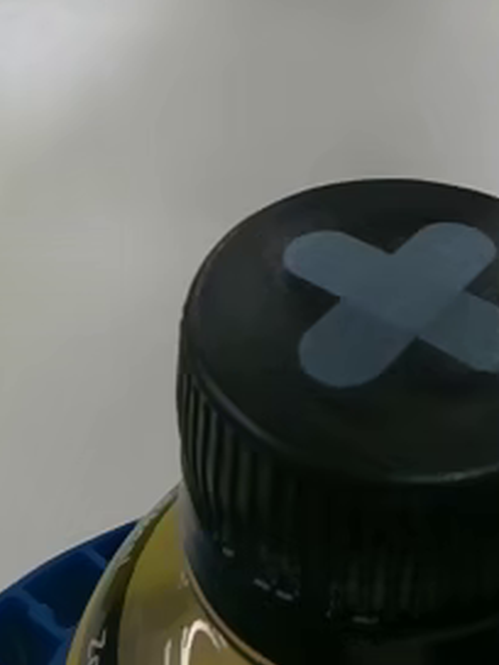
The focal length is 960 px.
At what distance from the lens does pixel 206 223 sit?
405 mm

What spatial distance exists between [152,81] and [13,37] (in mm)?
92

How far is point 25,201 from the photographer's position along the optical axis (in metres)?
0.422

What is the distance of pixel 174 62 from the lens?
49.7cm

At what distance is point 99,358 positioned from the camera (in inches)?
14.02

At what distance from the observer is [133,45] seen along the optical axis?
510 mm

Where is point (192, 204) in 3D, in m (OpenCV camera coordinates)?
(-0.024, -0.055, 0.414)

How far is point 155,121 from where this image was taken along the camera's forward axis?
0.459 meters

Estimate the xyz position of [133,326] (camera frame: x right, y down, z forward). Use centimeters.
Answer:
(-4.2, -0.3, 36.6)

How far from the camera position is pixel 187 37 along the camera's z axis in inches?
20.26

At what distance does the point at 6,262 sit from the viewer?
0.394m

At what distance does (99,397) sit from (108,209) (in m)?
0.103

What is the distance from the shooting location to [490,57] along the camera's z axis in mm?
488

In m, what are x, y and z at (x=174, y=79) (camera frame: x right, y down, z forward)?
(-0.038, -0.128, 0.485)

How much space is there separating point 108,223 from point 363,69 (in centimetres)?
16.5

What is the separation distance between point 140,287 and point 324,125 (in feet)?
0.432
